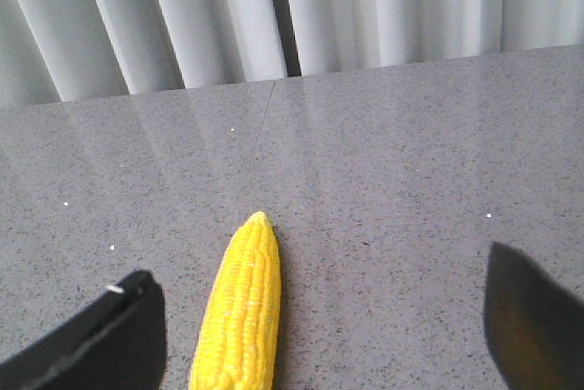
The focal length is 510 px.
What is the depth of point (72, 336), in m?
0.085
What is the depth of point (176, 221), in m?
0.494
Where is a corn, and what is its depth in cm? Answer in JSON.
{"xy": [233, 362], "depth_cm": 29.3}
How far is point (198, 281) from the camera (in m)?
0.422
